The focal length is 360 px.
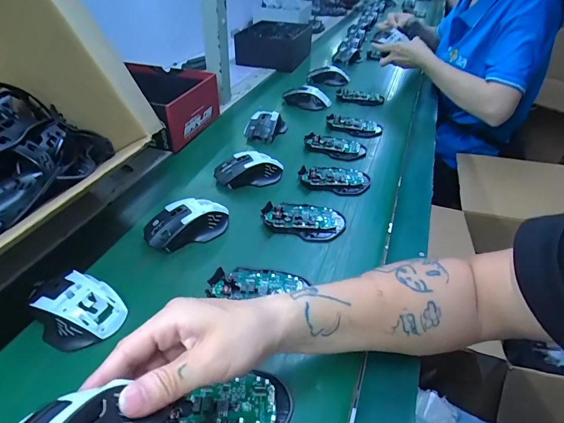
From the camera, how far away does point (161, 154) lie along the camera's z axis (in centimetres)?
65.3

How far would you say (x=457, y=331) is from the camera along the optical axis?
1.071 ft

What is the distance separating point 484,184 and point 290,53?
67.1cm

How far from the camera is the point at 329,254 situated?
1.517 ft

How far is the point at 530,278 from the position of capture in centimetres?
27.6

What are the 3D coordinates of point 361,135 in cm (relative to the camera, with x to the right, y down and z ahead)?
(16.4, -15.6, 72.8)

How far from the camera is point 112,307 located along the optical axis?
1.231 feet

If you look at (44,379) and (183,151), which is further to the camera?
(183,151)

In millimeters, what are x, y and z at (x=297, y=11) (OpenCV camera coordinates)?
(62, -795, 1411)

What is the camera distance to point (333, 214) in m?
0.52

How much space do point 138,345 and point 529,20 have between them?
0.84 metres

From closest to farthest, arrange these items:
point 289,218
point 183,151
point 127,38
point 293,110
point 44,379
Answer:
point 44,379, point 289,218, point 183,151, point 293,110, point 127,38

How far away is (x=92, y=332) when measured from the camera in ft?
1.16

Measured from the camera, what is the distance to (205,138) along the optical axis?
0.72 metres

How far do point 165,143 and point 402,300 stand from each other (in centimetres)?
50.5

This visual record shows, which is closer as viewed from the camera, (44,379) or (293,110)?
(44,379)

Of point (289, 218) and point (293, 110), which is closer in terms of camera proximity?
point (289, 218)

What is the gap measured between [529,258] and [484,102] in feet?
1.83

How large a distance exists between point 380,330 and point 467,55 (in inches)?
30.73

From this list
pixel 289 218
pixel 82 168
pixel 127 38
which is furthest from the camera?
pixel 127 38

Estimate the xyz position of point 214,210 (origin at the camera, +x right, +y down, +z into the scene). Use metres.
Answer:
(-0.092, -0.001, 0.484)

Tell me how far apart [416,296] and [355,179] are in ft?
0.99

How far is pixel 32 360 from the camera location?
34.2 cm
